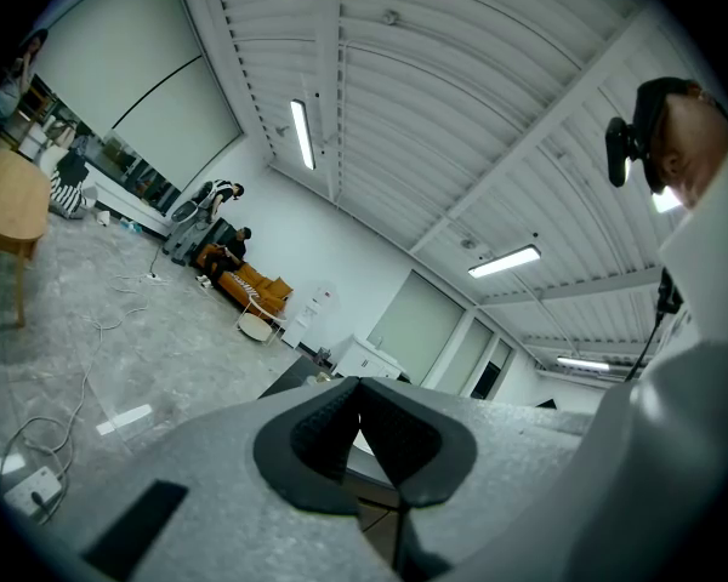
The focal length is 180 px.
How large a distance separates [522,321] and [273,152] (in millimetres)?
6736

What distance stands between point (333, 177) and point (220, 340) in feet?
9.882

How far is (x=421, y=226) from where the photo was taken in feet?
9.632

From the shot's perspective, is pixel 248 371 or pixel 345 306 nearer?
pixel 248 371

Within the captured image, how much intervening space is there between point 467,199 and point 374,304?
2.407 meters

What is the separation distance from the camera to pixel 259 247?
3397 millimetres

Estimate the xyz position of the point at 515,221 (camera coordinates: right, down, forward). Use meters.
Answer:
(1.765, -0.803, 1.719)

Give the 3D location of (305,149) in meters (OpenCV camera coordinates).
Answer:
(-0.855, -2.089, 2.220)

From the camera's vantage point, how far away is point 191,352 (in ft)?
3.604

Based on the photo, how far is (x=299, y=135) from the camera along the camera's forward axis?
1.970 metres

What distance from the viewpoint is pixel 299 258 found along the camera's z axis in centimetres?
347.2

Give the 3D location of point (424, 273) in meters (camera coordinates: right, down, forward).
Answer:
(1.277, -0.372, 3.792)

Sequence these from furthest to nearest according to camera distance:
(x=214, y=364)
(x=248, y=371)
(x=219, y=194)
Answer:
(x=219, y=194)
(x=248, y=371)
(x=214, y=364)

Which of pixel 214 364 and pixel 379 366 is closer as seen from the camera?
pixel 214 364

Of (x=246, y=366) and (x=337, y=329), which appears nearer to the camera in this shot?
(x=246, y=366)

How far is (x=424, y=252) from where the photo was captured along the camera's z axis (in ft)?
11.777

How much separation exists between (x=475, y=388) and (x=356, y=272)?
396.7 cm

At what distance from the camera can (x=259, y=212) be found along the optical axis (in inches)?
136.78

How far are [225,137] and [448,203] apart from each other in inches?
163.73

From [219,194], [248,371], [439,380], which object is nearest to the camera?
[248,371]

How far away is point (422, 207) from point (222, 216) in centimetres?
405.0

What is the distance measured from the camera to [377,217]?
138.07 inches

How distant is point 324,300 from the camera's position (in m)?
3.169
